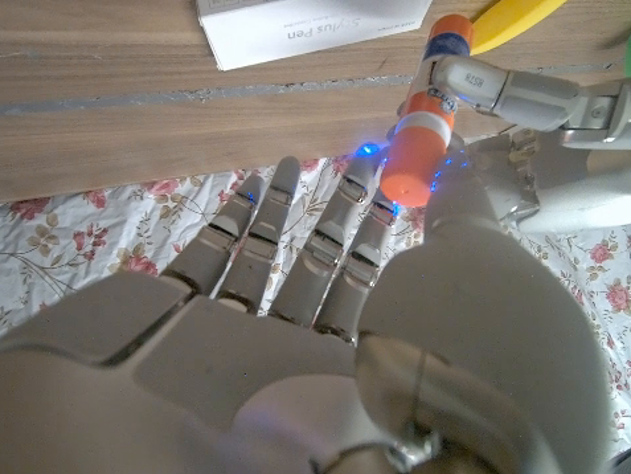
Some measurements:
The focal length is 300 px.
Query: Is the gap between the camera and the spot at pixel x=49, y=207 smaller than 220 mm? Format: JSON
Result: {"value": false}
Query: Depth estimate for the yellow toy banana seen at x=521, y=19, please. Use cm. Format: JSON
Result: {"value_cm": 28.5}
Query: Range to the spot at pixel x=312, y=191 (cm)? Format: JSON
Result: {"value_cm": 63.1}
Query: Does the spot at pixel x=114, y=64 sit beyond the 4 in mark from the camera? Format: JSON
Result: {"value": true}
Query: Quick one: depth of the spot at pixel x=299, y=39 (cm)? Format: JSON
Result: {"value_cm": 25.8}
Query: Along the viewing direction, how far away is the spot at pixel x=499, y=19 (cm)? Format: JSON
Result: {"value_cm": 29.6}
